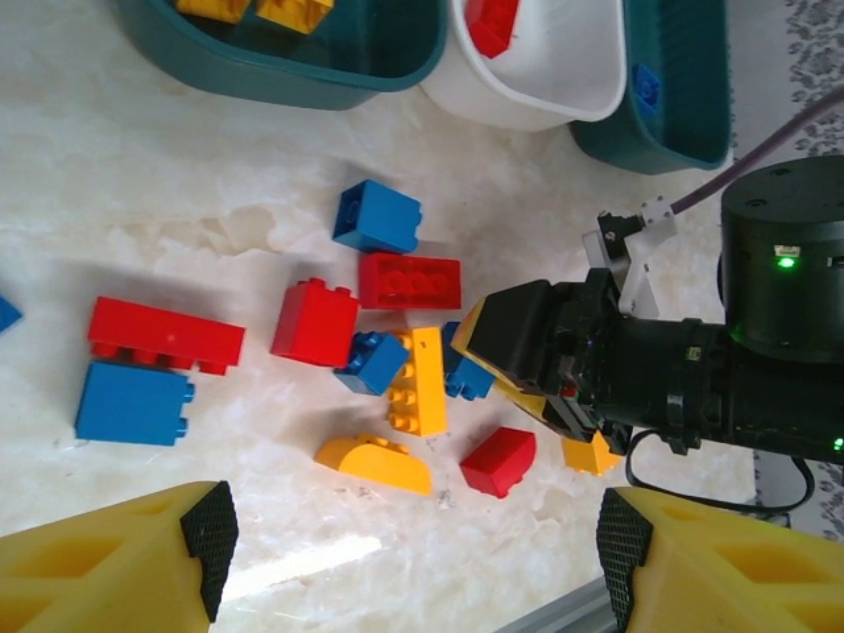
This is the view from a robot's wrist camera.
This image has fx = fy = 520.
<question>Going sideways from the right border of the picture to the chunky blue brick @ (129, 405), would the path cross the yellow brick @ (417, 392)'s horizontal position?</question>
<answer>yes</answer>
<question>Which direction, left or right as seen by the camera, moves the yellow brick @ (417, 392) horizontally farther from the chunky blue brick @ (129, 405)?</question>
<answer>right</answer>
